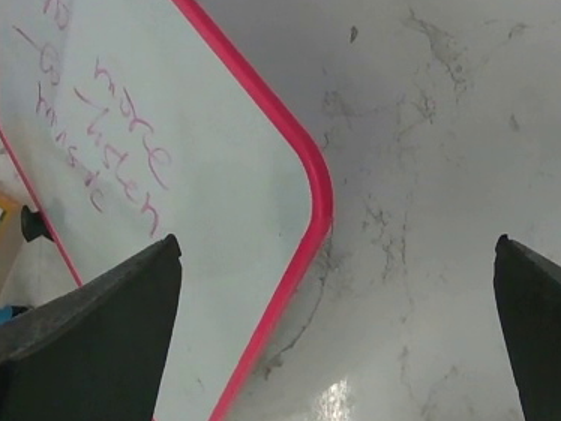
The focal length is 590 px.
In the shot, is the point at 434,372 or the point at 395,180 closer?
the point at 434,372

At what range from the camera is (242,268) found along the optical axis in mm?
257

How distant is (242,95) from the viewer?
22.0 centimetres

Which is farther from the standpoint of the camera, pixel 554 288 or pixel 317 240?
pixel 317 240

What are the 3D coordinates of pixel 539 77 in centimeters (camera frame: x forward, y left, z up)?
(34.1, -15.9, 8.2)

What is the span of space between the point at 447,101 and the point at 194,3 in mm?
195

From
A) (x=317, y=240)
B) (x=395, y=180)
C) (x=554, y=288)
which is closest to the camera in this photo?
(x=554, y=288)

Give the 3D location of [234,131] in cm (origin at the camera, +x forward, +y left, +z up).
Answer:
(23.2, 1.8, 3.1)

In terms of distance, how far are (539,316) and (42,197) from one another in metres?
0.43

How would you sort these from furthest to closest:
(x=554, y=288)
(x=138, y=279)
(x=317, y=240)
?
(x=317, y=240) → (x=138, y=279) → (x=554, y=288)

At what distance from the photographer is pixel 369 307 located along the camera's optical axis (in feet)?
1.23

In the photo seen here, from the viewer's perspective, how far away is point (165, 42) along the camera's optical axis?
0.26 metres

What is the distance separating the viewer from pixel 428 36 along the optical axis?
0.38 meters

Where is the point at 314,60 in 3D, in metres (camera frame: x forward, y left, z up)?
(0.419, -0.025, 0.109)

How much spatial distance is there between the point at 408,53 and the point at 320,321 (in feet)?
0.62

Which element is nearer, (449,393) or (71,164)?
(449,393)

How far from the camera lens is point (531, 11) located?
34.8cm

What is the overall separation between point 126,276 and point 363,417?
284 mm

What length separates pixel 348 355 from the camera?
0.38m

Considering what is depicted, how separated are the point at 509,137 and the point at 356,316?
0.15 metres

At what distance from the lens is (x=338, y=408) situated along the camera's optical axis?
0.38 m

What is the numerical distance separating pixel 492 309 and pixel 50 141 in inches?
12.45

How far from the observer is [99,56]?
1.040 ft
